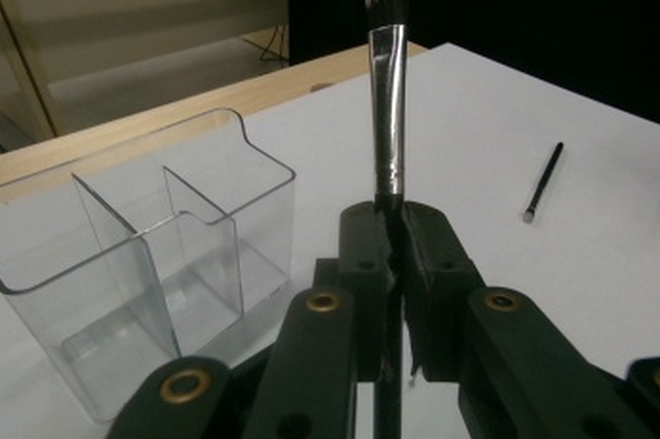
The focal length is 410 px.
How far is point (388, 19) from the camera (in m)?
0.086
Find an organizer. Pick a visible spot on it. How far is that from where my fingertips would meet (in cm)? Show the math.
Where the fingertips would meet: pixel (388, 234), depth ≈ 11.2 cm
Organizer: pixel (130, 244), depth ≈ 14.8 cm
Ahead = object depth − fingertip depth = 14.8 − 11.2 = 3.6 cm
Right of the fingertips ≈ -9.0 cm
Down from the fingertips ≈ 0.6 cm
Total distance = √(ahead² + right² + down²) = √(3.6² + (-9.0)² + 0.6²) = 9.7 cm
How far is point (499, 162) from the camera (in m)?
0.407
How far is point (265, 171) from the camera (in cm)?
22.5
